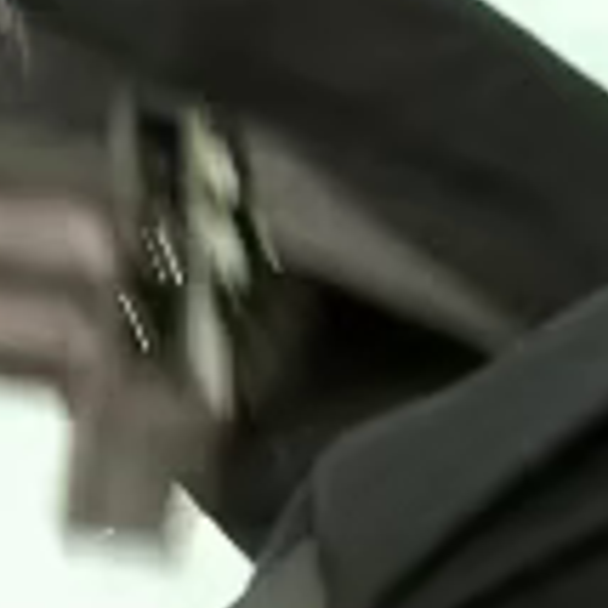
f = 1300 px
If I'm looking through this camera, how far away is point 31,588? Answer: 0.492 m
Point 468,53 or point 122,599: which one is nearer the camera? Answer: point 468,53
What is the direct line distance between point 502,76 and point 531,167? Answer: 0.029 m
